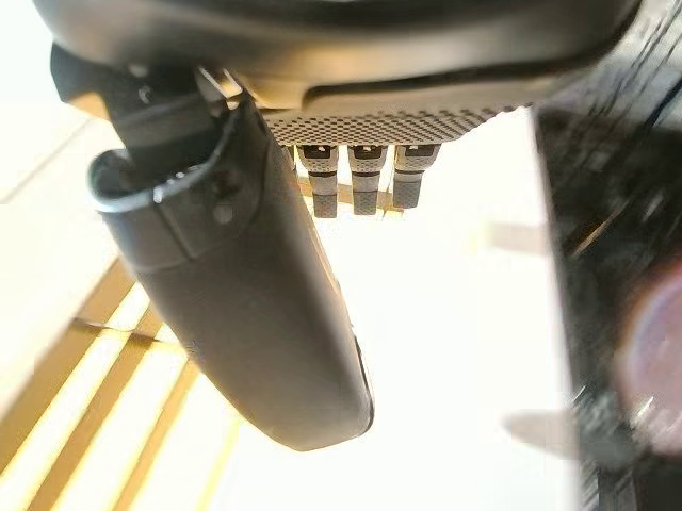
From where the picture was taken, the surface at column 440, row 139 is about 0.089 m away.
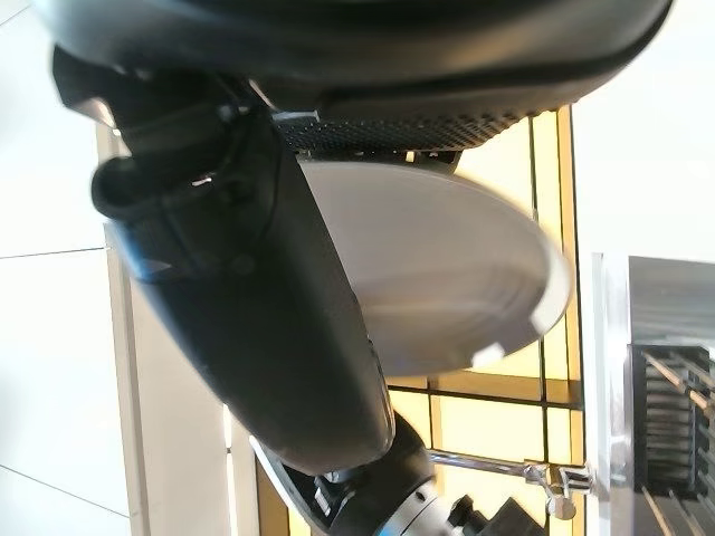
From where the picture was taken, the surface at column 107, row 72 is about 0.046 m away.
